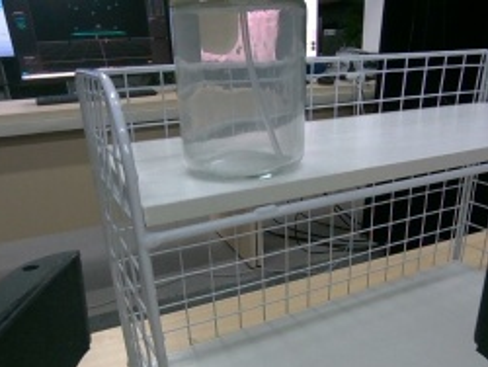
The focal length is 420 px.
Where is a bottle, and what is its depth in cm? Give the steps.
Location: (239, 88)
Opposite edges: (176, 89), (305, 89)
Span in pixels = 305 − 176 = 129 px
Real span ≈ 5.9 cm
Distance from the camera = focal length × real span ÷ span in pixels = 420 × 5.9 ÷ 129 = 19.2 cm
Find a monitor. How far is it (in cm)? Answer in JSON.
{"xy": [28, 30], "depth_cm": 148.9}
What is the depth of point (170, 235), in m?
0.177
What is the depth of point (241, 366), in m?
0.356
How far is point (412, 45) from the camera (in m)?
1.380
